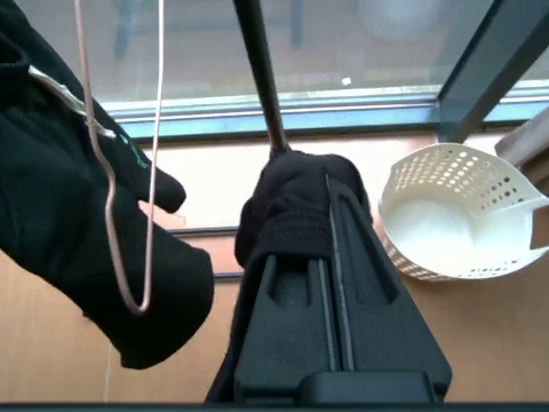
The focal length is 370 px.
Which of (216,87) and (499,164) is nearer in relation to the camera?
(499,164)

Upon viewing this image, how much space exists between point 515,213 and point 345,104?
0.68 meters

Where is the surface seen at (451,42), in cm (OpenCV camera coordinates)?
(52.1, -48.1, 106.4)

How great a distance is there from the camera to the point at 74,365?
1.26m

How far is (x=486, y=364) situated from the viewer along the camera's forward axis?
3.653 feet

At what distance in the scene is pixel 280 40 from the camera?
1085 mm

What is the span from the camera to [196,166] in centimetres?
143.1

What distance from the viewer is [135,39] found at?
1075 mm

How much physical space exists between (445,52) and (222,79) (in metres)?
0.72

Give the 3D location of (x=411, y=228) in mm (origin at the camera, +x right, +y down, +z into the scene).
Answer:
(467, 76, 1245)

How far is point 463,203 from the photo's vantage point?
1204 mm

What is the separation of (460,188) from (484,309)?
1.309 feet

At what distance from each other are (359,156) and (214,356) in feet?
2.83

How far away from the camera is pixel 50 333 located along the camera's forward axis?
1301 mm

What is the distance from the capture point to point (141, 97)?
4.508 ft

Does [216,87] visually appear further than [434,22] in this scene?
Yes

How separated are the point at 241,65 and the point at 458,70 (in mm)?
682

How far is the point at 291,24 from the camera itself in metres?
1.01

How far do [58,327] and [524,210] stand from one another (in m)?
1.51

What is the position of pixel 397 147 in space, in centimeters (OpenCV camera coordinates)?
(46.3, -22.1, 137.3)

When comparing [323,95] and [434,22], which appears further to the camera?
[323,95]
